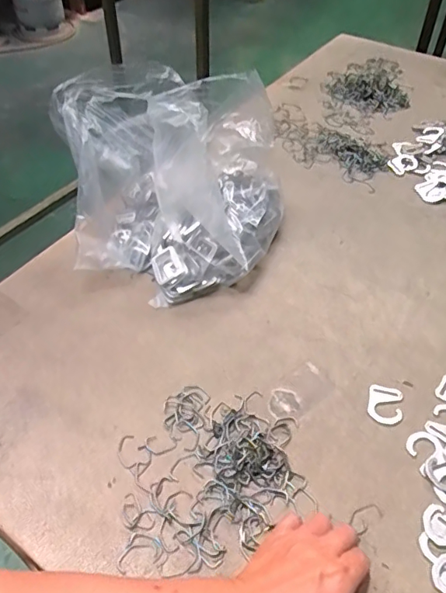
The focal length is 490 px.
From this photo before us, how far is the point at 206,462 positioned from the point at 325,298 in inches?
10.35

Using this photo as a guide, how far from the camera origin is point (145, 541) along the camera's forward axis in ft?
1.420

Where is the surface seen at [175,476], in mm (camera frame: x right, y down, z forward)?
(-45, 172, 471)

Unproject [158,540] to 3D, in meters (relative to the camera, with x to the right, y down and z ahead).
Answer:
(-0.057, 0.215, 0.433)

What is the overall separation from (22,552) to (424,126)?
36.15 inches

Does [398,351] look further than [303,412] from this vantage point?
Yes

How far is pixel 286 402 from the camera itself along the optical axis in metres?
0.527

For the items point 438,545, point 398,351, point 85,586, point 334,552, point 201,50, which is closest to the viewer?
point 85,586

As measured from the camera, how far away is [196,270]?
0.624m

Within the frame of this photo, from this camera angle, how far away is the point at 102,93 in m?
0.670

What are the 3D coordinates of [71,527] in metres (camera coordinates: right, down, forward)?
(-0.135, 0.207, 0.440)

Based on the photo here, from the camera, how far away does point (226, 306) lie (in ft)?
2.049

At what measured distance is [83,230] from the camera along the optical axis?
0.627 meters

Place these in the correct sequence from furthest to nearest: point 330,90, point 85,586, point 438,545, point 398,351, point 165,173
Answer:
point 330,90, point 165,173, point 398,351, point 438,545, point 85,586

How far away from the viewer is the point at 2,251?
1.478 metres

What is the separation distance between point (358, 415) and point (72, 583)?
312 millimetres

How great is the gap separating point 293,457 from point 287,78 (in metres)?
0.882

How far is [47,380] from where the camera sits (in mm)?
544

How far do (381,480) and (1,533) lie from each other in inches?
13.91

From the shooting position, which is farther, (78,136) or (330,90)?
(330,90)

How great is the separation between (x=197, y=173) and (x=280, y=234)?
0.157 metres

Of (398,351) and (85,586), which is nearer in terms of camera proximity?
(85,586)

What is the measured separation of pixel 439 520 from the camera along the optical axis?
1.451 ft
